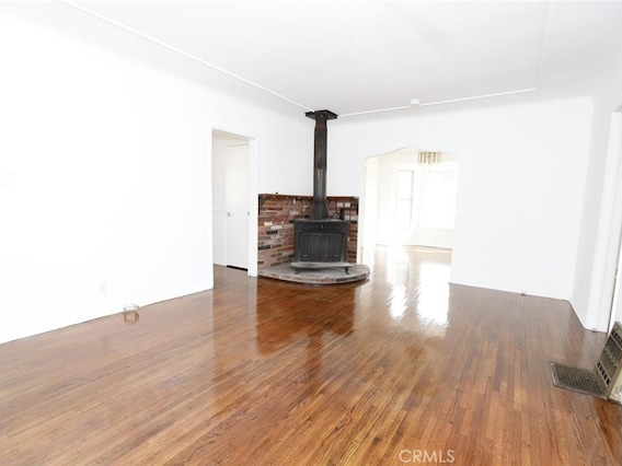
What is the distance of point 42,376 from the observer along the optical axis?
225 centimetres

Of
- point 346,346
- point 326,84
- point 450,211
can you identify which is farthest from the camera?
point 450,211

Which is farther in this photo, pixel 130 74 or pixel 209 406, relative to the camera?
pixel 130 74

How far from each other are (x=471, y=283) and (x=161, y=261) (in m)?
4.38

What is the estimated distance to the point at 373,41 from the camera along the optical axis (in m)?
2.93

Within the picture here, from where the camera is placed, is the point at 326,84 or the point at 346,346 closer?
the point at 346,346

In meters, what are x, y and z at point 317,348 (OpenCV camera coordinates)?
(0.05, 0.96, 2.87)

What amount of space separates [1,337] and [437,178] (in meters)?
9.12

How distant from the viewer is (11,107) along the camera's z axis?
2.66 meters

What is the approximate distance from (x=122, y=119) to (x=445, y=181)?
796 centimetres

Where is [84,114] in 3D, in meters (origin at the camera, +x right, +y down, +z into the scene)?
(-2.12, -1.11, 3.12)

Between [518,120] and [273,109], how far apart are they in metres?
3.47

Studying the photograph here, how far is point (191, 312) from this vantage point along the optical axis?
3635 mm

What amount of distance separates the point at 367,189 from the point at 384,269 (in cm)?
317

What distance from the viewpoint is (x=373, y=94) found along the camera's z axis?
4.42 meters

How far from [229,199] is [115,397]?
410 cm

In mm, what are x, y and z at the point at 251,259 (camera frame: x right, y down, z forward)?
(-956, 426, 5413)

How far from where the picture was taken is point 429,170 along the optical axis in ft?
30.6

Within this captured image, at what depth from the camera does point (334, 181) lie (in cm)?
652

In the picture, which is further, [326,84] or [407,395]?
[326,84]

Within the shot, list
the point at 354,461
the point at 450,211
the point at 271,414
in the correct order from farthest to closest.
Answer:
the point at 450,211
the point at 271,414
the point at 354,461

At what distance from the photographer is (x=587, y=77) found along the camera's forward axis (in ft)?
12.2

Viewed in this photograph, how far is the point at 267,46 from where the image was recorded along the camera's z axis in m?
3.05
